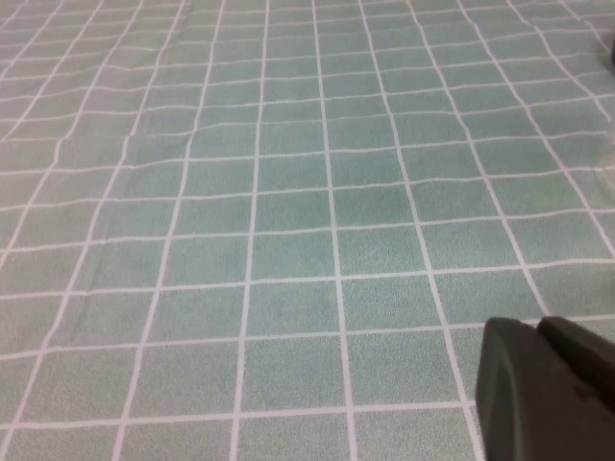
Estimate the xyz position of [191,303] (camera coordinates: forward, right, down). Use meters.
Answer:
(0.299, -0.058, 0.034)

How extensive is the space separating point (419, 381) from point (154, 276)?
152 millimetres

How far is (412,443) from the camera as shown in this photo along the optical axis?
232mm

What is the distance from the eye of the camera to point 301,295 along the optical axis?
297 millimetres

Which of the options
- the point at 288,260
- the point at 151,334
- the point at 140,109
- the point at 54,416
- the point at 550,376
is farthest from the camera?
the point at 140,109

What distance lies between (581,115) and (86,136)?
35.6 cm

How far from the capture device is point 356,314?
0.285 metres

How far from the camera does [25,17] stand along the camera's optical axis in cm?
65.1

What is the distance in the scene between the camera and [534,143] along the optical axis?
0.384 metres

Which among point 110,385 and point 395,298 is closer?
point 110,385

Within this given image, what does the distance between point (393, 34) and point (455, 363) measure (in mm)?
375

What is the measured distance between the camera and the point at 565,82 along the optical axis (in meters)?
0.444

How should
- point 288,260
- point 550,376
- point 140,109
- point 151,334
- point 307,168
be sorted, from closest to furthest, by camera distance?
point 550,376 → point 151,334 → point 288,260 → point 307,168 → point 140,109

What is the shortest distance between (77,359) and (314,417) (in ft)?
0.389

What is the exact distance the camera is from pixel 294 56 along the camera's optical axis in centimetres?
52.2

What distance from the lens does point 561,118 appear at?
40.5 centimetres

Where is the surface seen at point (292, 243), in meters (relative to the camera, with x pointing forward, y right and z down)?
(0.329, -0.006, 0.003)

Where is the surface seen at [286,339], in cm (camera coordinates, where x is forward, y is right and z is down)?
(27.6, -0.8, 4.8)

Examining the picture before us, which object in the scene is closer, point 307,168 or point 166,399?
point 166,399

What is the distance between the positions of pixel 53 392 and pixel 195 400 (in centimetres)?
6.6

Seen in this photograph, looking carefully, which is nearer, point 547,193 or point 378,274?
point 378,274

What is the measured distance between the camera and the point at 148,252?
332 millimetres

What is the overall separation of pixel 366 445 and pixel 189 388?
0.270 feet
